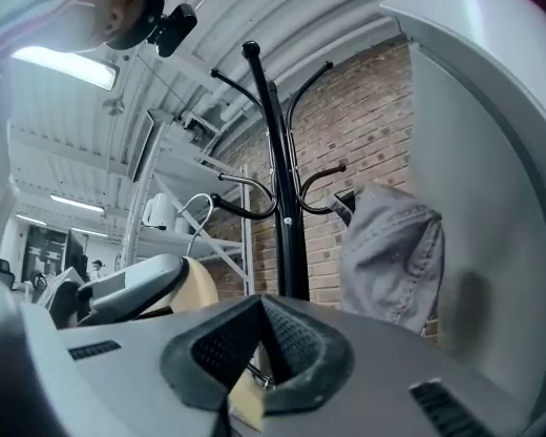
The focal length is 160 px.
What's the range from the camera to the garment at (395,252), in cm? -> approx. 13cm
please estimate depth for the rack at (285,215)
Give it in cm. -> approx. 27cm
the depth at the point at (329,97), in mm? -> approx. 870mm
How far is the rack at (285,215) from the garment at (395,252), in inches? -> approx. 7in
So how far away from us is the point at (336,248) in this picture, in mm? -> approx. 692mm
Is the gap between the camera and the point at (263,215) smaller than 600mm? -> yes
